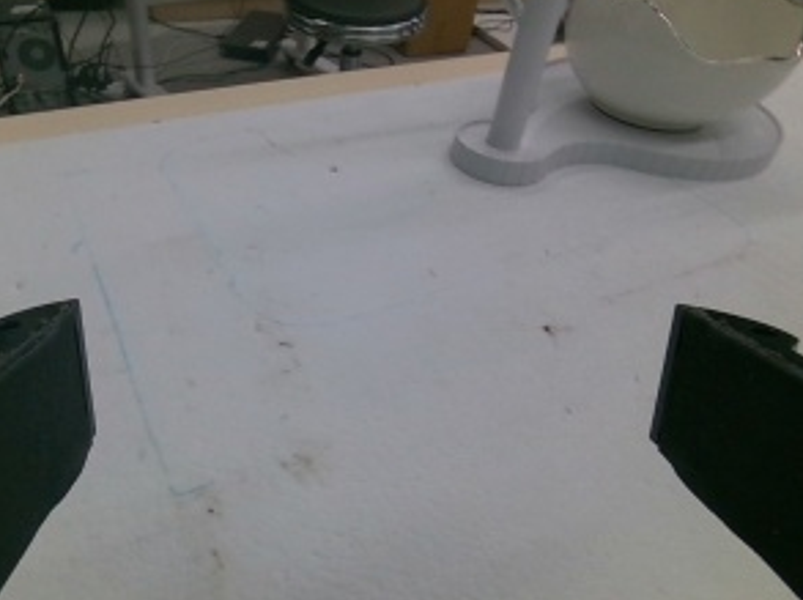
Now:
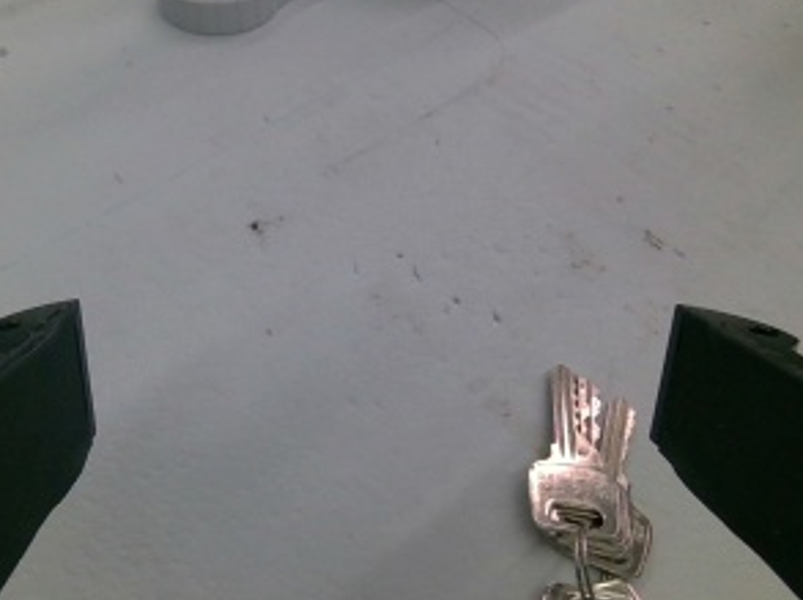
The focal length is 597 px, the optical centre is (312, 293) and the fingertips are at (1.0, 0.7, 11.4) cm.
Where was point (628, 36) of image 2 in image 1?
out of view
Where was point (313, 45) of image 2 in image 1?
[580, 204]
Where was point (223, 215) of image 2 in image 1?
[519, 315]
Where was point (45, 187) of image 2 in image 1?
[376, 268]
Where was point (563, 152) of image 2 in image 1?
out of view
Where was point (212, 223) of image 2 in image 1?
[511, 319]
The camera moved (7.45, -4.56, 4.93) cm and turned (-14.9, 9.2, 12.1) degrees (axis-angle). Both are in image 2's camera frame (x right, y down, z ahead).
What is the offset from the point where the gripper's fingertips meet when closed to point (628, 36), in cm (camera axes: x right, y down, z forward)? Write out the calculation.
In image 1: out of view, so can't triangulate
Estimated depth ≈ 29.2 cm
Right of the camera ≈ 15.6 cm
Down from the camera ≈ -12.7 cm
Offset = (right, down, depth) − fingertips = (15.6, -12.7, 29.2) − (1.0, 0.7, 11.4) = (14.6, -13.4, 17.8) cm
Between the fingers? no
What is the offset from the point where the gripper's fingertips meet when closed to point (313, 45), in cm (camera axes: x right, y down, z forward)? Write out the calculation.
In image 1: (580, 204)
Lens distortion: small
With the camera's turn undone = (580, 204) rotated by (14.9, -9.2, -12.1) degrees = (448, -2)
Parallax in x = 448 − 313 = 135 px
Pixels from centre = 448 − 312 = 136 px
Depth = (focal length × move right − pixels from centre × move ahead) / parallax = (597 × 7.45 − 136 × 4.93) / 135 = (4447.65 − 670.48) / 135 = 3777.17 / 135 = 28.0 cm
Right of the camera = (x − centre x) × depth / focal length = (313 − 312) × 28.0 / 597 = 0.0 cm
Down from the camera = (y − centre y) × depth / focal length = (45 − 293) × 28.0 / 597 = -11.6 cm
Offset = (right, down, depth) − fingertips = (0.0, -11.6, 28.0) − (1.0, 0.7, 11.4) = (-1.0, -12.3, 16.6) cm
Between the fingers? no
